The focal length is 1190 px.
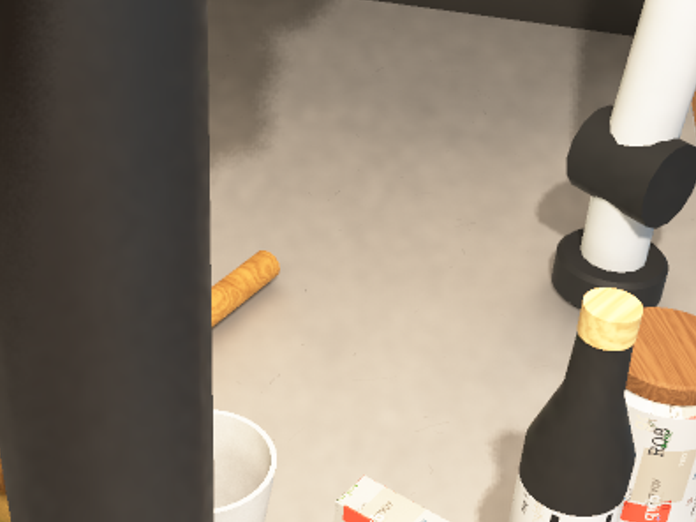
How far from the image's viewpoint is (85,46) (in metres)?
0.294

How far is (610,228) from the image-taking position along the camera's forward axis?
37.14 inches

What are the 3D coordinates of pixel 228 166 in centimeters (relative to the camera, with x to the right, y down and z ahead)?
(-11.1, -8.8, 113.7)

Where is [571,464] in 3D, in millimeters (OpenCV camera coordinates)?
(115, 104, 601)

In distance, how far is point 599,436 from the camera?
59.5 centimetres

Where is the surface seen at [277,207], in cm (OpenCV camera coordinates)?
(-6.3, -4.8, 108.1)

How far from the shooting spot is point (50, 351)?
1.137 ft

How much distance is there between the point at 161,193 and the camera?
32.8cm

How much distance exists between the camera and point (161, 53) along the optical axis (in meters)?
0.307

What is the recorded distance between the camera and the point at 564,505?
2.007ft

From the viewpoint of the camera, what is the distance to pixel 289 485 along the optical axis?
785 millimetres

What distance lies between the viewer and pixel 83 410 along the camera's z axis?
360 mm
